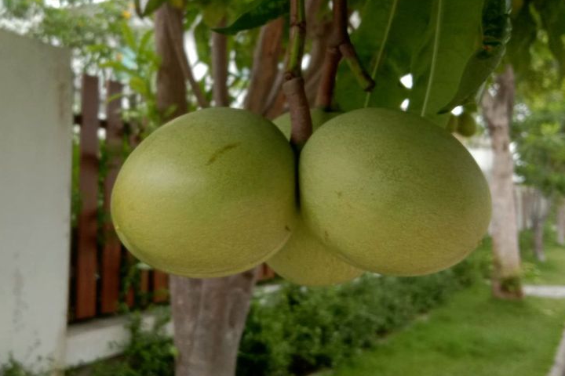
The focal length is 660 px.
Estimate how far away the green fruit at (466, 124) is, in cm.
180.7
